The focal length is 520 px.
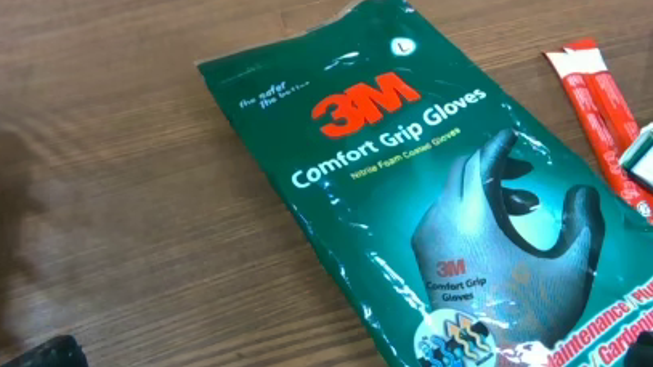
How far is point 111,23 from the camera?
0.367m

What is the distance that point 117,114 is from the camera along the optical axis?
1.020ft

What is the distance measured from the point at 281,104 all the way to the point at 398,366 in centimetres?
15.0

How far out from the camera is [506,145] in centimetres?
25.4

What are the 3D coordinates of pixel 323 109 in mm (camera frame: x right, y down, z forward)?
(-1, -39, 278)

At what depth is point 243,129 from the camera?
0.274 m

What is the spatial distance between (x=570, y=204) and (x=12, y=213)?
273 mm

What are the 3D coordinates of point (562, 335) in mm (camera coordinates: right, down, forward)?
(90, 58, 192)

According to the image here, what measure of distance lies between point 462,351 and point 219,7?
0.938 feet

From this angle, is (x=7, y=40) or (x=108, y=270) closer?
(x=108, y=270)

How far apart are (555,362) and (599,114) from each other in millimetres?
147

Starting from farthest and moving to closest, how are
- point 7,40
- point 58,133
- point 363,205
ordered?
point 7,40 > point 58,133 > point 363,205

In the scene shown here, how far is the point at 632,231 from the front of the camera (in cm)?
21.2

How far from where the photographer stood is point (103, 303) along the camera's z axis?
0.781 ft

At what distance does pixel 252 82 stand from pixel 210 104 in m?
0.032

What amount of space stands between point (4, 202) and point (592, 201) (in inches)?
11.43

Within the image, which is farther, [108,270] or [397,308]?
[108,270]

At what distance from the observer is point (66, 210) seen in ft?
0.890

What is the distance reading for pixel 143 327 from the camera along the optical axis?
0.753 feet

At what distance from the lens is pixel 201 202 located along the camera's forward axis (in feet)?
0.879

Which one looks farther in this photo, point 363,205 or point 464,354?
point 363,205

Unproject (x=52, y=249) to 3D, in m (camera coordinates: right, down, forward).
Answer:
(-0.131, 0.032, 0.258)

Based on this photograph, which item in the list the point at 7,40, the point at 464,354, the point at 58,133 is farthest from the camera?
the point at 7,40
